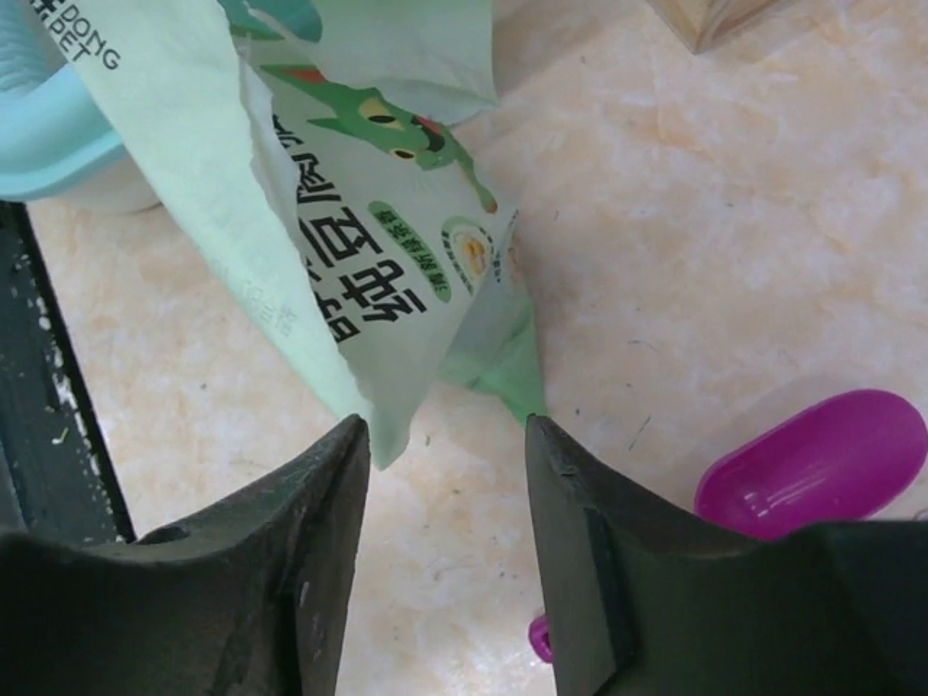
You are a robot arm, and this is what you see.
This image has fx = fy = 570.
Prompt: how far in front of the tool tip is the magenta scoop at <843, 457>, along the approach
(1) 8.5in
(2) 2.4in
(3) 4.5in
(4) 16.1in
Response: 2

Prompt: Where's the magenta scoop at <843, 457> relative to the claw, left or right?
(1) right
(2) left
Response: 1

